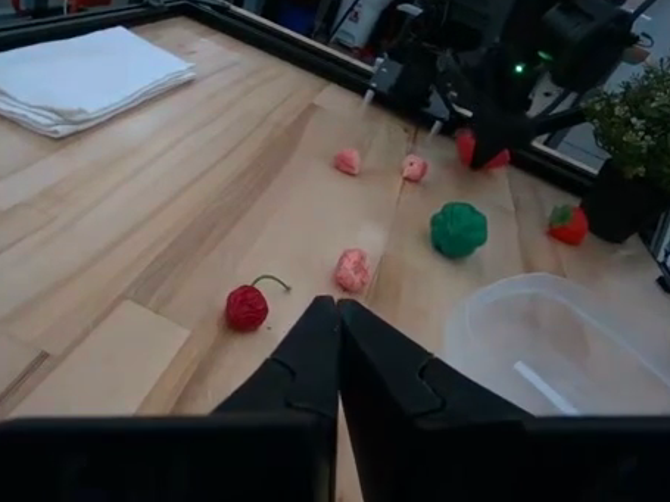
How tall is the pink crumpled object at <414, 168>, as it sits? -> 2 cm
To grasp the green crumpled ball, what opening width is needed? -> 5 cm
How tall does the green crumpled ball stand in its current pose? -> 4 cm
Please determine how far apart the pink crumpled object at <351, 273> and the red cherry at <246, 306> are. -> 9 cm
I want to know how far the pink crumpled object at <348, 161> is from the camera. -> 49 cm
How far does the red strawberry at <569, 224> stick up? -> 3 cm
